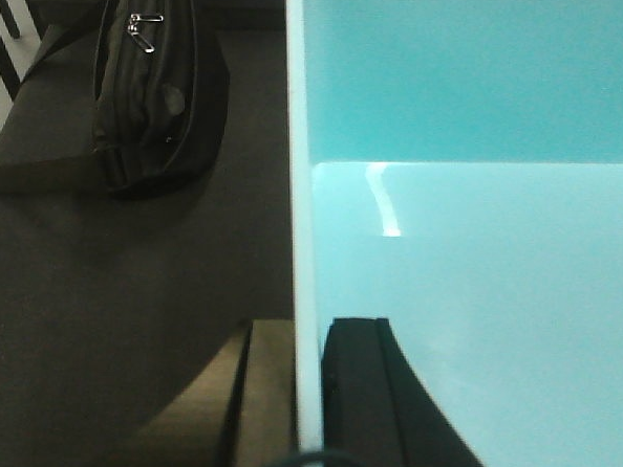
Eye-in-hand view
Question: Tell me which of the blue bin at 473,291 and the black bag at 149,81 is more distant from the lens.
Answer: black bag

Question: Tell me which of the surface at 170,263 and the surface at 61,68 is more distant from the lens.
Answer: surface at 61,68

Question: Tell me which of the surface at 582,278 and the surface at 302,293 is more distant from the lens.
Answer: surface at 582,278

